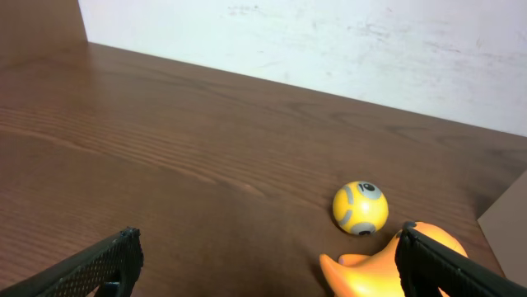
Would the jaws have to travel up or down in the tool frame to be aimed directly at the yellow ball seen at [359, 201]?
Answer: Down.
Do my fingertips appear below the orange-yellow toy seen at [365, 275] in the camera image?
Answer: No.
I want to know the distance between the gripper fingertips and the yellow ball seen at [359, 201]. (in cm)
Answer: 20.4 centimeters.
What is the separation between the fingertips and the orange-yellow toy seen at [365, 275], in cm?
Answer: 14.6 centimeters.
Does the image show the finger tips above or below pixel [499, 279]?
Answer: Above.
